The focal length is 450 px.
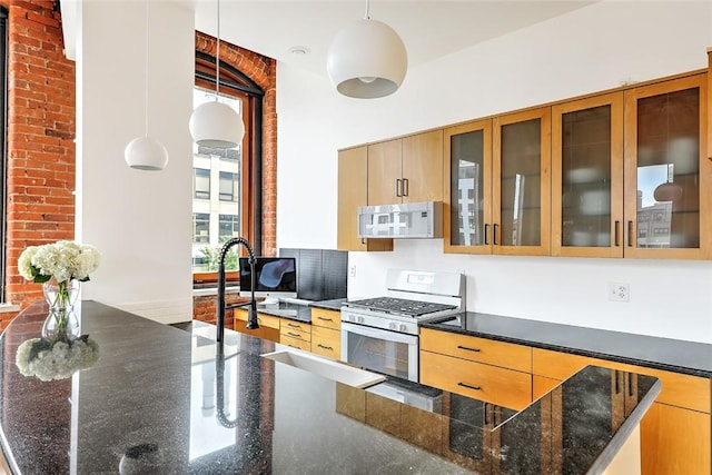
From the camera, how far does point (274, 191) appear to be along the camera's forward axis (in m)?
4.91

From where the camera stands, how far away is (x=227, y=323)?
4586 millimetres

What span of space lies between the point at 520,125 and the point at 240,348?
2164 mm

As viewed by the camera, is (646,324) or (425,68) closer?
(646,324)

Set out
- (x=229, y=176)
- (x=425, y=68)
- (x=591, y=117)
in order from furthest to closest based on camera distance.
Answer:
1. (x=229, y=176)
2. (x=425, y=68)
3. (x=591, y=117)

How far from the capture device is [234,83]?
482 cm

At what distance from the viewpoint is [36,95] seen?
3449 millimetres

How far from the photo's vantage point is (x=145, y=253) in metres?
2.82

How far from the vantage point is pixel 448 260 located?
349cm

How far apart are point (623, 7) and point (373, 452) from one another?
2977 mm

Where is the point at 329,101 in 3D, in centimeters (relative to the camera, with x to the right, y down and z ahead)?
(-25, -132, 437)

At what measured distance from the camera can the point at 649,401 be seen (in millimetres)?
1163

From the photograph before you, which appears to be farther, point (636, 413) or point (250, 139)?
point (250, 139)

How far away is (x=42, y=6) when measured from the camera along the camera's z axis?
3.46 metres

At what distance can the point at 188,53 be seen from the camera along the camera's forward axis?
302 centimetres

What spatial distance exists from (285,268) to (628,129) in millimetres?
2922

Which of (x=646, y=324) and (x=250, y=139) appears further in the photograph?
(x=250, y=139)

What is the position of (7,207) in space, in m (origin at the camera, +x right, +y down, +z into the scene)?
(-2.66, -0.23, 3.42)

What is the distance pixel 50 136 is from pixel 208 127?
92.1 inches

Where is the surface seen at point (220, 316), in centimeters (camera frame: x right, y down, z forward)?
(-55, 32, 183)

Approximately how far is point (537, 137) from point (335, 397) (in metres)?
2.23

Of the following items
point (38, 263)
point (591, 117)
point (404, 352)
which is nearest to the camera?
point (38, 263)

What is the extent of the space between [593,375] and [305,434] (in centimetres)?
90
